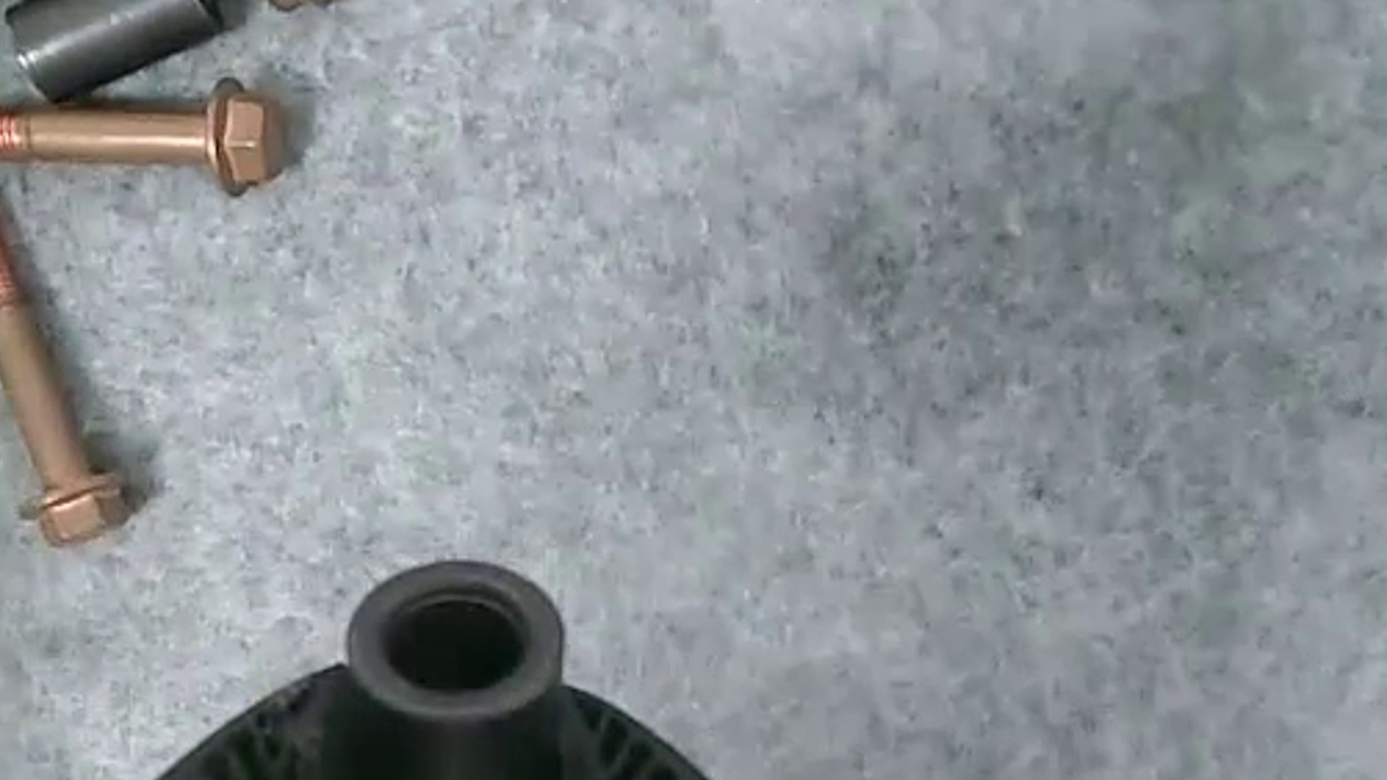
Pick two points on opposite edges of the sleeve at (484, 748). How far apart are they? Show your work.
Physical span ≈ 2.0 cm
Opposite edges: (351, 759), (564, 742)
Apparent span = √((564 − 351)² + (759 − 742)²) = 214 px
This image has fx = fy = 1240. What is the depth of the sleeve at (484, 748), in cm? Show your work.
Distance = focal length × physical span / apparent span = 1240 × 2.0 / 214 = 11.6 cm
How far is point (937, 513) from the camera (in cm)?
23.5
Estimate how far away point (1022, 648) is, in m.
0.236
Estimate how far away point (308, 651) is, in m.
0.245
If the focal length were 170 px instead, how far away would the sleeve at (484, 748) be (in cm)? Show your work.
Distance = focal length × physical span / apparent span = 170 × 2.0 / 214 = 1.6 cm
